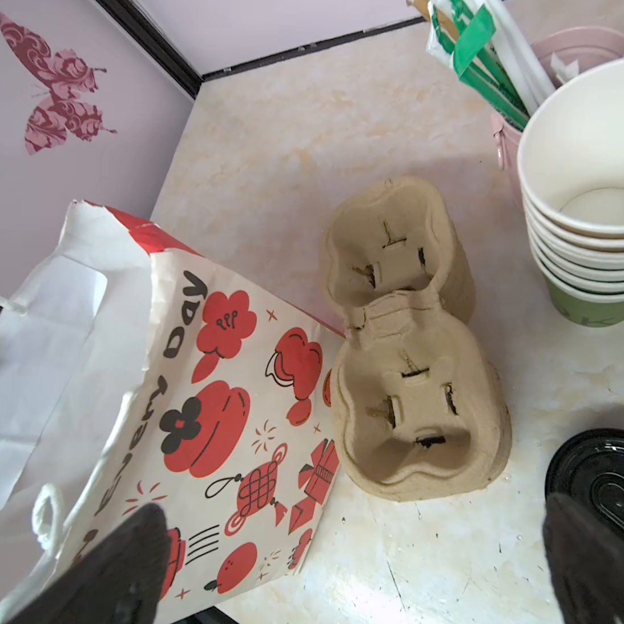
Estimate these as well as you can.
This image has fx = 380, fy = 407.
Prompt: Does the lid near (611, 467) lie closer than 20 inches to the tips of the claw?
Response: Yes.

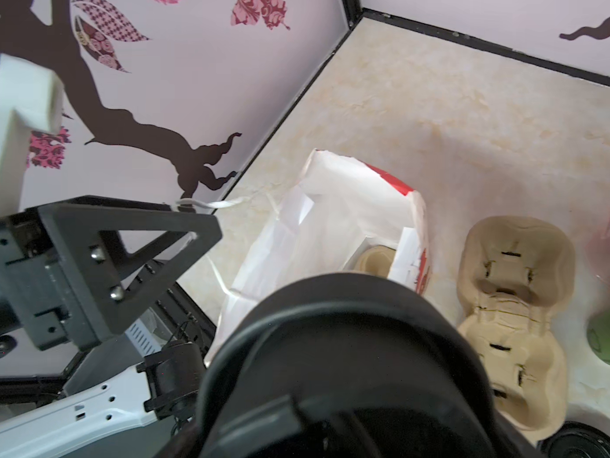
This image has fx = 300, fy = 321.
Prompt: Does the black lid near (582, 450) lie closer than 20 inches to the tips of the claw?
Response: Yes.

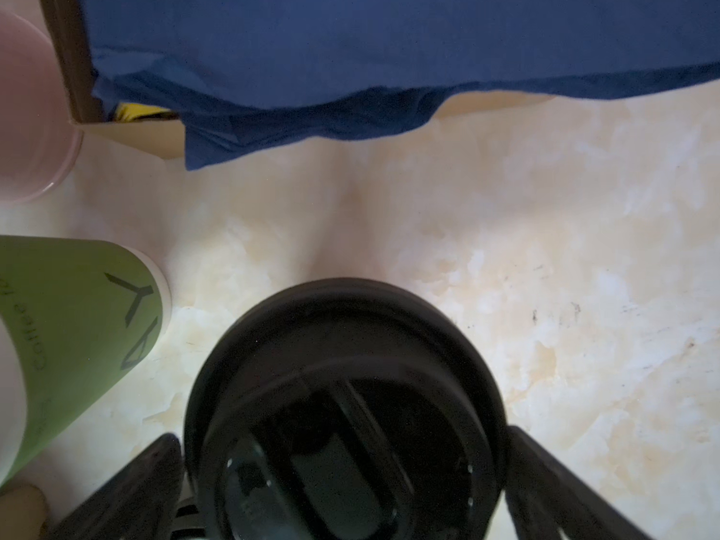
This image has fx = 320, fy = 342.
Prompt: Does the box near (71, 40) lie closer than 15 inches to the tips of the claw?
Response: Yes.

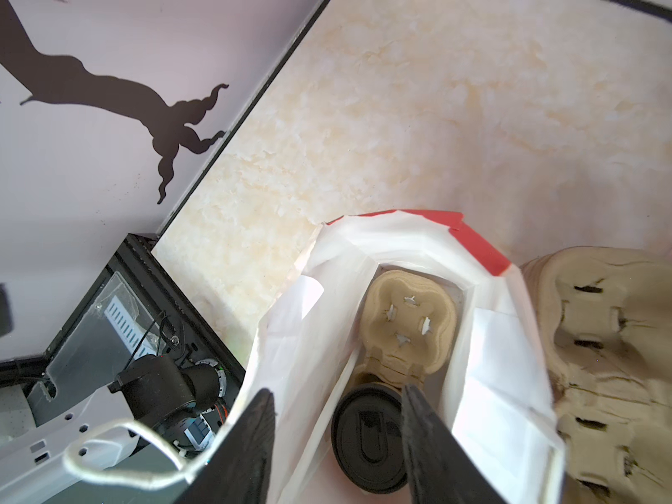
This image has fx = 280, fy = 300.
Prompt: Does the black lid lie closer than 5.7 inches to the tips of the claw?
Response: No.

